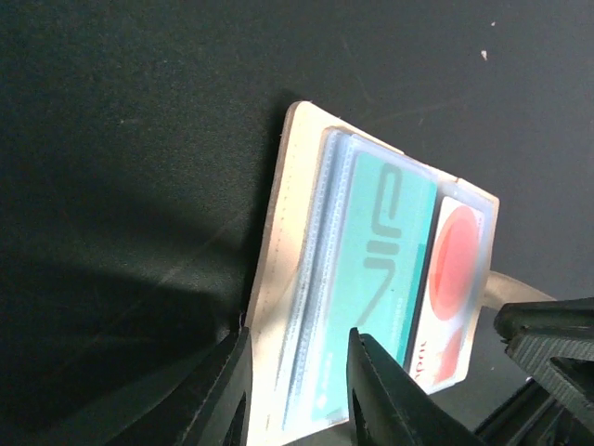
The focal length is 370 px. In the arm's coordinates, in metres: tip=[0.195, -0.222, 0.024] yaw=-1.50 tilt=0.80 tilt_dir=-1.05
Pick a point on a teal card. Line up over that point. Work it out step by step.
Teal card: pixel (385, 250)
Going straight down, the gripper lands at: (278, 340)
Gap right in the image ≈ 0.044 m
Gap up in the image ≈ 0.021 m
Image right, in the arm's axes = (cos(yaw), sin(yaw)) = (cos(-1.50), sin(-1.50)) = (0.071, -0.997)
Image up, in the arm's axes = (-sin(yaw), cos(yaw)) = (0.997, 0.071)
Move = gap right × image right + gap up × image up = 0.044 × (0.071, -0.997) + 0.021 × (0.997, 0.071) = (0.024, -0.042) m
New position = tip + move = (0.195, -0.222) + (0.024, -0.042) = (0.219, -0.264) m
Length of the move = √(0.024² + (-0.042)²) = 0.048 m
Already lined up (within 0.02 m)? 0.048 ≥ 0.02, so no
